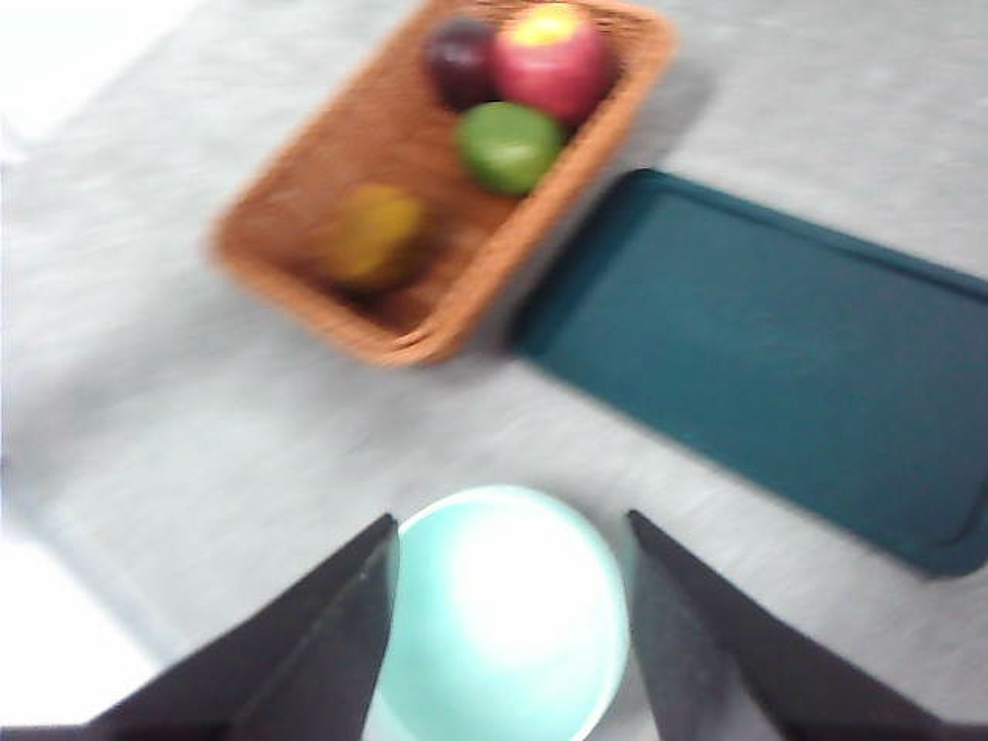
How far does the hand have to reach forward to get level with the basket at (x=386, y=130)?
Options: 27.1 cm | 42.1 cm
42.1 cm
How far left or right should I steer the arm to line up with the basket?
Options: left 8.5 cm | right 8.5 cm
left 8.5 cm
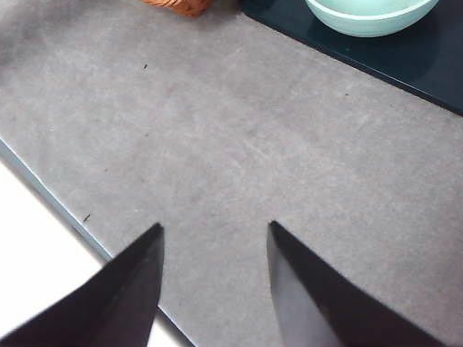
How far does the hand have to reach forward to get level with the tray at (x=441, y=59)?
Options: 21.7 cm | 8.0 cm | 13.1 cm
21.7 cm
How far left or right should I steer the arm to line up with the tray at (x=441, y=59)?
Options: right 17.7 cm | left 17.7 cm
right 17.7 cm
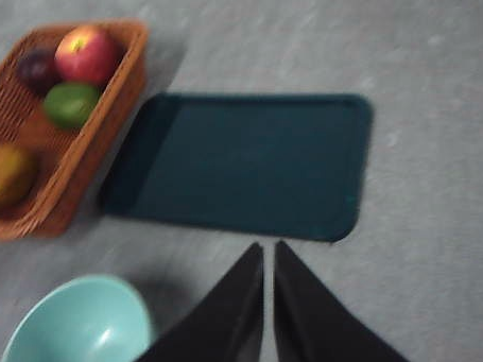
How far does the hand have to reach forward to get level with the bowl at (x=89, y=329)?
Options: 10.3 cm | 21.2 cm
21.2 cm
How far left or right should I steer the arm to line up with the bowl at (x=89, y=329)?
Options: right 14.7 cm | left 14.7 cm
left 14.7 cm
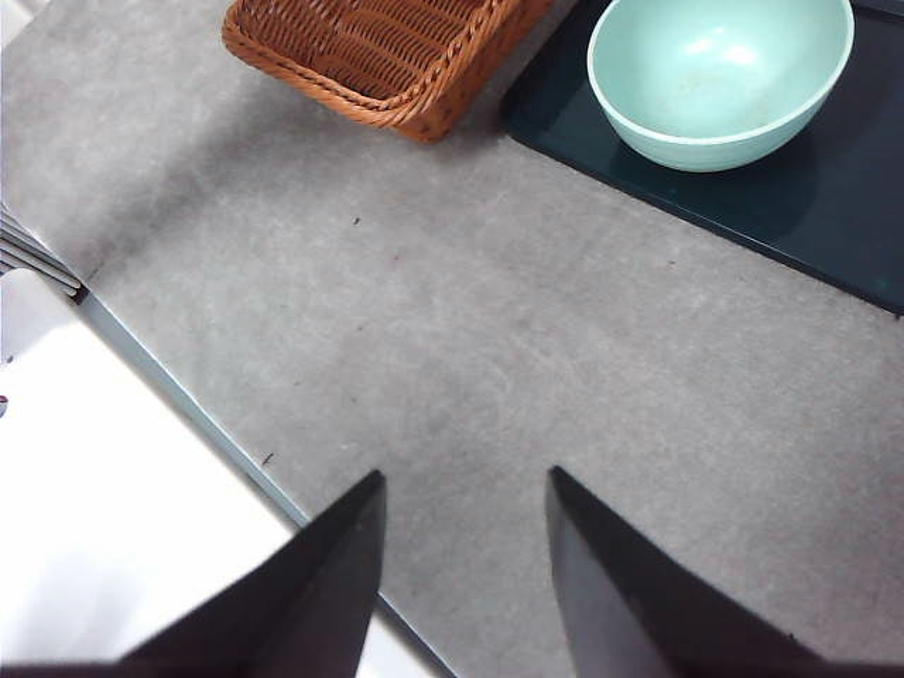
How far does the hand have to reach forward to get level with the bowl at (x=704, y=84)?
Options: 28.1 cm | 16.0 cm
28.1 cm
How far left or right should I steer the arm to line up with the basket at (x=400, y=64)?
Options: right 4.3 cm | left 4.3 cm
left 4.3 cm
